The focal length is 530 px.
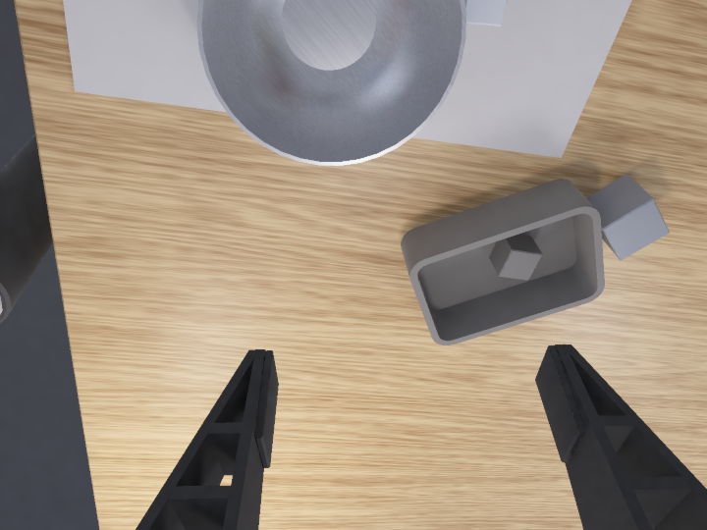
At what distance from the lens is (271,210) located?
50.7 cm

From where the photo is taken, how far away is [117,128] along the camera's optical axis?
44.4 cm

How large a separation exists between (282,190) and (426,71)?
172 mm

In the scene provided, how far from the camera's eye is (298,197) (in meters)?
0.501

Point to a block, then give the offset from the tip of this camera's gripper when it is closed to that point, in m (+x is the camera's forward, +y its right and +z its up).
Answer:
(516,256), offset (0.385, 0.146, 0.034)

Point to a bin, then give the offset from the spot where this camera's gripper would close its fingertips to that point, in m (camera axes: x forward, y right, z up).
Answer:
[472, 276], offset (0.440, 0.116, 0.014)

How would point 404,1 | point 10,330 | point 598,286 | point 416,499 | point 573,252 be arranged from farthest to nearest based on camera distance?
1. point 10,330
2. point 416,499
3. point 573,252
4. point 598,286
5. point 404,1

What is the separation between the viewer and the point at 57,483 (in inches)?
89.44

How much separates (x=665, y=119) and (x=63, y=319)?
178.0 cm

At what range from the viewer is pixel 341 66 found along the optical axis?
0.425 m

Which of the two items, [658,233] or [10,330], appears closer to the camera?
[658,233]

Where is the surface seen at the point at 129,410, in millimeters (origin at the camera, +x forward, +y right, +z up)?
(662, -281, -182)

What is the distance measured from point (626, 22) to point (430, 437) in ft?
1.852

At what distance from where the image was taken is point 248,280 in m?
0.555

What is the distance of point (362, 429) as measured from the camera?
2.402ft

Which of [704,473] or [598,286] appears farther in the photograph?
[704,473]

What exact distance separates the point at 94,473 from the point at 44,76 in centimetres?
55.5

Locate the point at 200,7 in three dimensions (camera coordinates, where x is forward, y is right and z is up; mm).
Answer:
(334, -96, 163)

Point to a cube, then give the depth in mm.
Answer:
[627, 216], 489 mm

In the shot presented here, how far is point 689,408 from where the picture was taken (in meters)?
0.779

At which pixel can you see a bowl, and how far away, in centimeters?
(331, 71), 42.6 centimeters
